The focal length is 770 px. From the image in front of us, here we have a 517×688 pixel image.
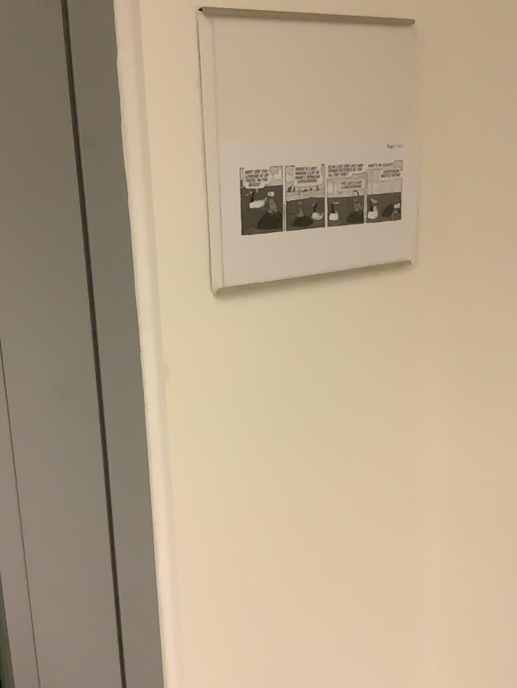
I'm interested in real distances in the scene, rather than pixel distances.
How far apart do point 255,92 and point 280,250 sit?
128 mm

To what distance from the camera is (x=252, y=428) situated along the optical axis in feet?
2.21

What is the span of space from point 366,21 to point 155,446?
0.40 m

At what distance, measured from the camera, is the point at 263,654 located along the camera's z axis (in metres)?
0.73

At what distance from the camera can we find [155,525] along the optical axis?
658mm

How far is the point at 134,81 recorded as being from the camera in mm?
549

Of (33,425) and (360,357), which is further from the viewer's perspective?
(360,357)

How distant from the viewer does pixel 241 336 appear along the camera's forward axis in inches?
25.5

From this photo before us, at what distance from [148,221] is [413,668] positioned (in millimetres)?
581

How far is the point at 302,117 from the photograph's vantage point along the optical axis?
64cm

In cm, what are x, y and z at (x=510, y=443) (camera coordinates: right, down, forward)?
(23, 9, 71)

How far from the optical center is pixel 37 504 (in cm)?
60

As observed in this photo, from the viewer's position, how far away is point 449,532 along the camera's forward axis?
801 millimetres

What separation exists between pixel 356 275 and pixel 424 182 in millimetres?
117

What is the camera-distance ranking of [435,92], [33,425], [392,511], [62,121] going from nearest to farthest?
[62,121]
[33,425]
[435,92]
[392,511]

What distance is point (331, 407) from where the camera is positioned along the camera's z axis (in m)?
0.72

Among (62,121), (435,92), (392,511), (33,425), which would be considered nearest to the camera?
(62,121)

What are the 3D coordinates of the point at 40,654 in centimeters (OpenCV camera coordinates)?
(-18, 25, 63)

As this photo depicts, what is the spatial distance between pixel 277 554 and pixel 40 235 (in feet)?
1.19

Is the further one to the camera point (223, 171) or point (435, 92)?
point (435, 92)

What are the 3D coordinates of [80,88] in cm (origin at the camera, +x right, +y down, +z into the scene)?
(-13, -19, 55)

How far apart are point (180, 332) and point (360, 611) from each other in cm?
37

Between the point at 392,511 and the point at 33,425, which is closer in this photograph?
the point at 33,425
